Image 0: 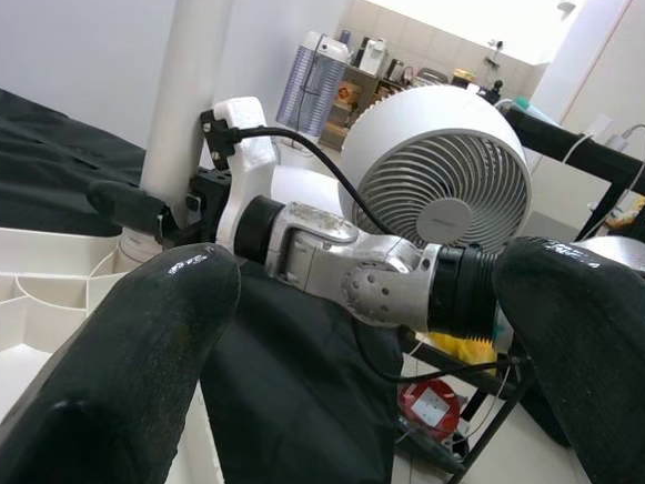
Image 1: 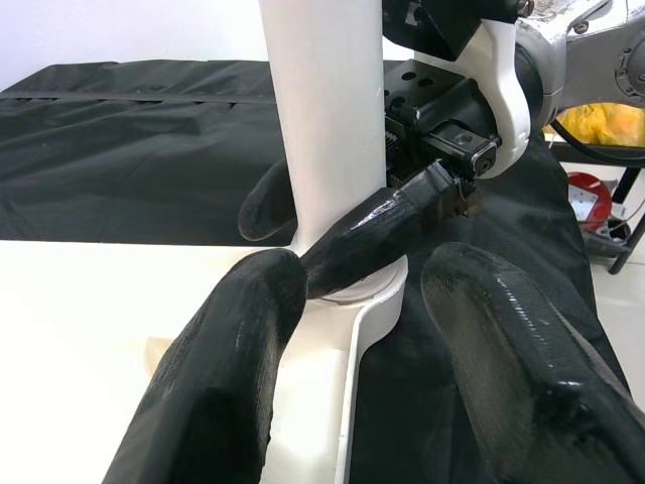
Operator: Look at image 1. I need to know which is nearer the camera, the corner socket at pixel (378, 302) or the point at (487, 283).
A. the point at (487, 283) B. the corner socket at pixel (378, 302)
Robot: A.
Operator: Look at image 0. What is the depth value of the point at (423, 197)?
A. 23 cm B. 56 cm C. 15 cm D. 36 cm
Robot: B.
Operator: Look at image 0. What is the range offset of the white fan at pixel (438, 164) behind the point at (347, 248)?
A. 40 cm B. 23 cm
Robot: B.
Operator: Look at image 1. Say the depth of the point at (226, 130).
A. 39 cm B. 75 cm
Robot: A.
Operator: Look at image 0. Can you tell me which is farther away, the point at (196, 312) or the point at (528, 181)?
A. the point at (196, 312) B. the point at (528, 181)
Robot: B.
